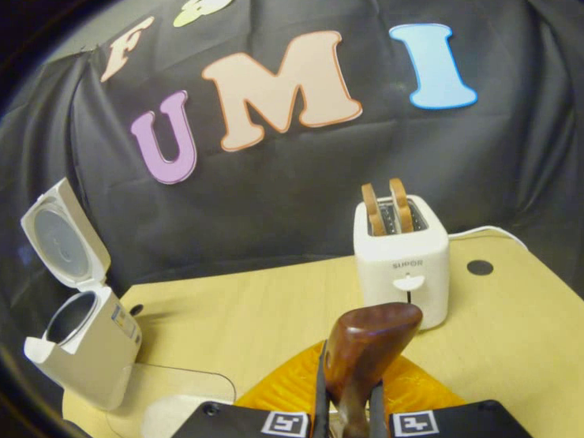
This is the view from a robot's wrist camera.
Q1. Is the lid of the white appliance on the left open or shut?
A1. The lid is open.

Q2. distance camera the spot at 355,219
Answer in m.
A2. about 0.401 metres

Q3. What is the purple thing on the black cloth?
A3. A letter U

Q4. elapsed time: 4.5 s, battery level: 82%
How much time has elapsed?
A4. The elapsed time is 4.5 s.

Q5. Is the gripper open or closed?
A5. The gripper is closed around a brown object.

